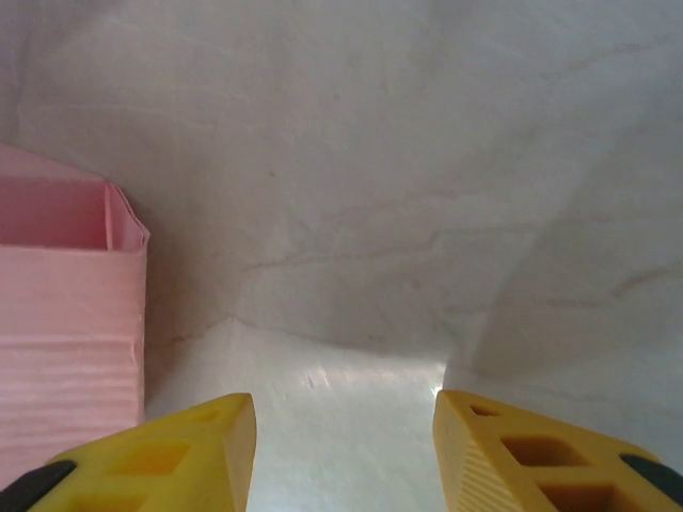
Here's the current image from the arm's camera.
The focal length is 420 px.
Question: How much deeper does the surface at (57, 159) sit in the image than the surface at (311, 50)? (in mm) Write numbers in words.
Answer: Forty millimetres

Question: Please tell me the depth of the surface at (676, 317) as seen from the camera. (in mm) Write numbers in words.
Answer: Seventy-four millimetres

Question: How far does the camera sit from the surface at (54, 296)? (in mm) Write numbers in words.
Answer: Eighty-nine millimetres

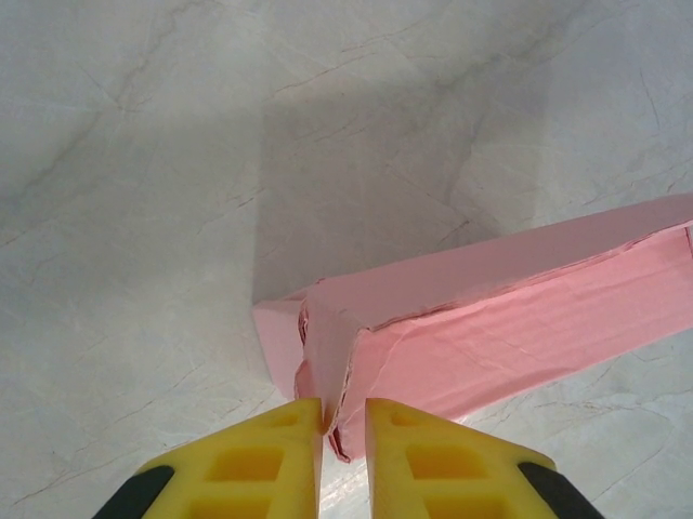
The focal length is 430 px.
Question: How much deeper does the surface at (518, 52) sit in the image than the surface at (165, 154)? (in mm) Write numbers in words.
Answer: Seventy-one millimetres

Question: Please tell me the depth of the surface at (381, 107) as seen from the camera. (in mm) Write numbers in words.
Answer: Two hundred thirty-eight millimetres

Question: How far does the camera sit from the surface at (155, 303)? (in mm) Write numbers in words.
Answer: One hundred ninety-three millimetres

